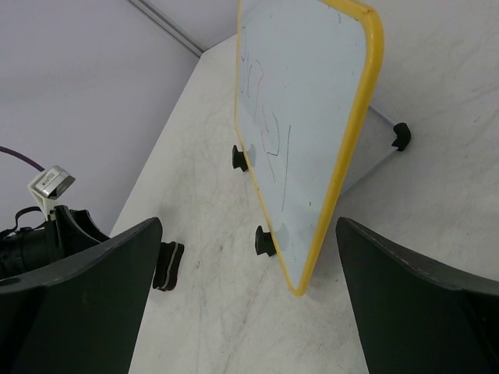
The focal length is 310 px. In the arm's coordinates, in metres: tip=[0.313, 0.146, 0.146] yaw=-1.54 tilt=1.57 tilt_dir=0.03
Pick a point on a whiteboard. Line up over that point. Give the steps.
Whiteboard: pixel (310, 54)
Where the gripper would land: (381, 296)
Error right in the image ≈ 0.054 m, after correcting for the viewing angle (in raw pixels, the point is left of the landing spot)
Error up in the image ≈ 0.096 m
Image right, in the arm's axes = (cos(yaw), sin(yaw)) = (cos(-1.54), sin(-1.54)) = (0.031, -1.000)
Image up, in the arm's axes = (-sin(yaw), cos(yaw)) = (1.000, 0.031)
Move = error right × image right + error up × image up = 0.054 × (0.031, -1.000) + 0.096 × (1.000, 0.031) = (0.098, -0.051) m
Target = tip + move = (0.313, 0.146) + (0.098, -0.051) = (0.411, 0.095) m
Length of the move = √(0.098² + (-0.051)²) = 0.110 m
Lined up already (within 0.02 m)? 0.110 ≥ 0.02, so no
